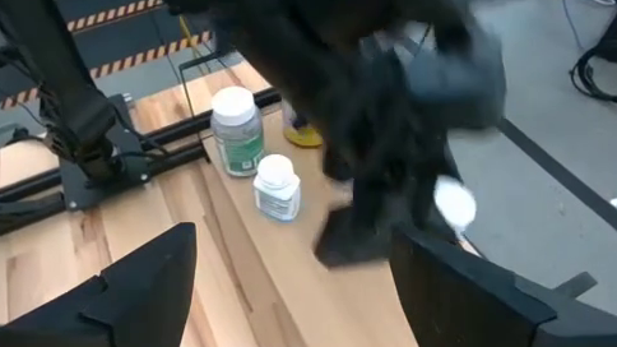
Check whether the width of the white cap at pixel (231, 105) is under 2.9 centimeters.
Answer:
No.
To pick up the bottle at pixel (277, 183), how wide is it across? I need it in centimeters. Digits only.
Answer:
5.3
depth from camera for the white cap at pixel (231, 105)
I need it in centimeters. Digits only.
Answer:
49.3
